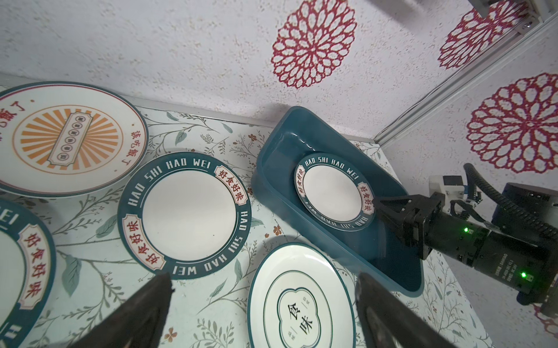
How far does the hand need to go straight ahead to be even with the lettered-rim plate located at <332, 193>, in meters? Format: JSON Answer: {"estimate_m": 0.301}
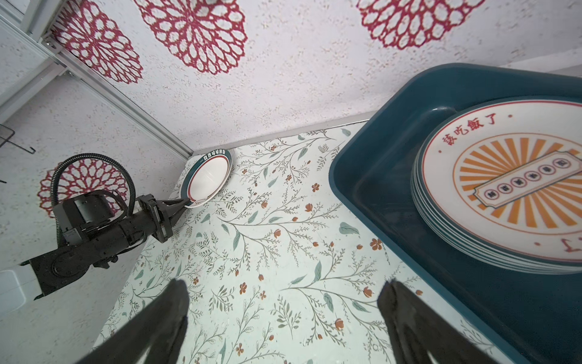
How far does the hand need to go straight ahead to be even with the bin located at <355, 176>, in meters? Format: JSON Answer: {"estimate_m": 0.231}
